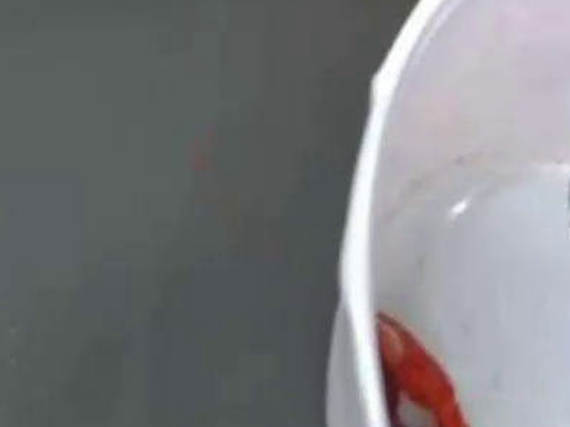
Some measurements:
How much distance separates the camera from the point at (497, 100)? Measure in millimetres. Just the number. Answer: 276
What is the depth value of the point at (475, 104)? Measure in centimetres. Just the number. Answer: 27.3
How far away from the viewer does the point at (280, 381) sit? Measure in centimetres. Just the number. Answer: 26.0
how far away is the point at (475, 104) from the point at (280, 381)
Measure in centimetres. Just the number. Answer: 10.8
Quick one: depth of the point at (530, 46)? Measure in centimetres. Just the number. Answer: 25.9
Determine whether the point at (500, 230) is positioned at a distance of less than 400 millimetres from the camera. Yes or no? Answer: yes
